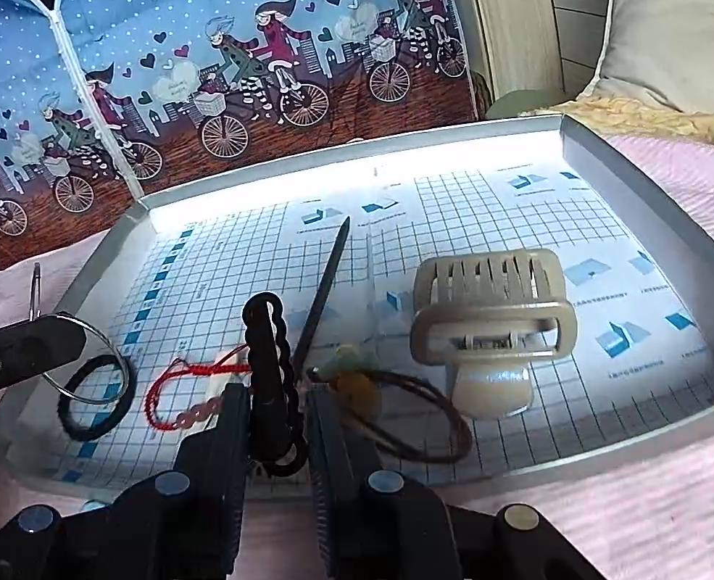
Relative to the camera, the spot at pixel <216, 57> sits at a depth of 28 in.
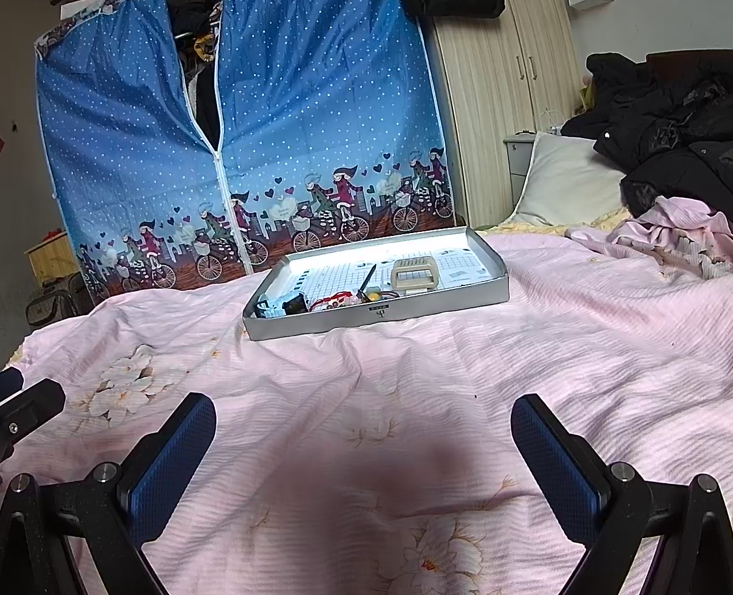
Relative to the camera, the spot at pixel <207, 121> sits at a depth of 40 in.
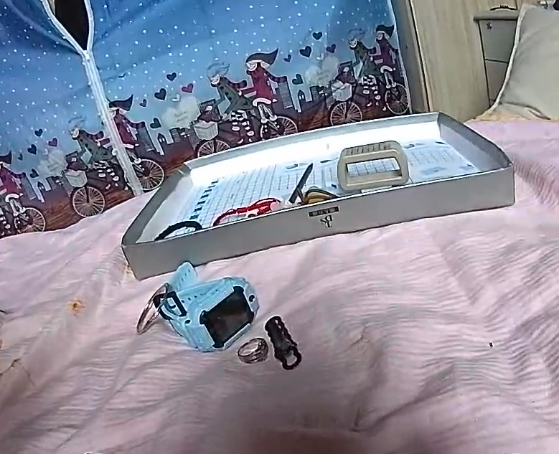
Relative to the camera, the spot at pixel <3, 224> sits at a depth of 44 in.
